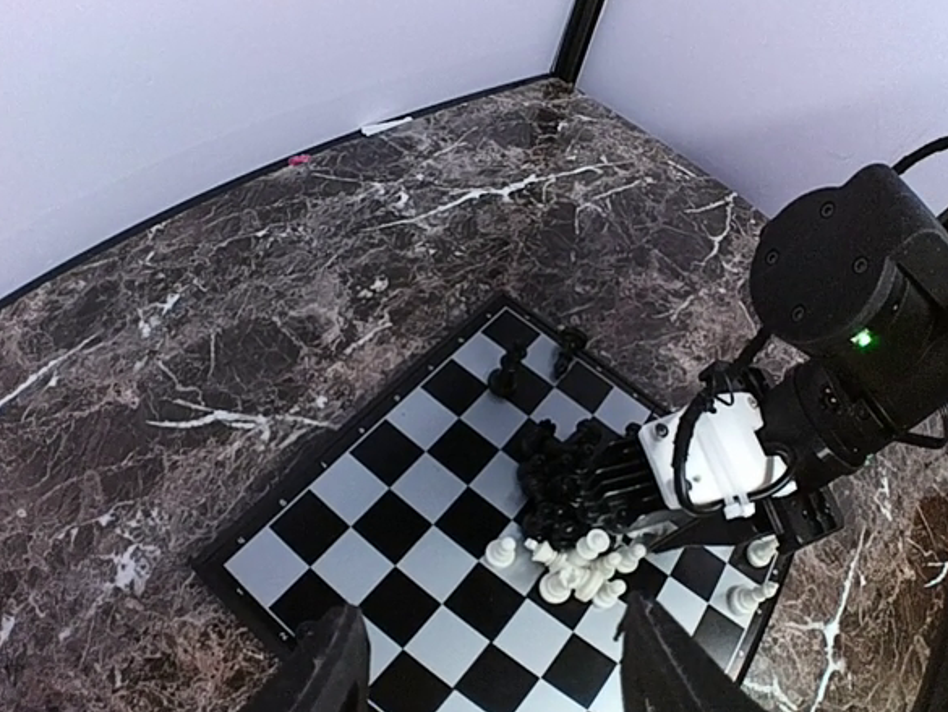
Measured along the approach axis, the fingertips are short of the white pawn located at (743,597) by 13.5 cm.
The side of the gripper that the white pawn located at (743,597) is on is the right.
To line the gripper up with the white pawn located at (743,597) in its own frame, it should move 15.4 cm to the right and 17.2 cm down.
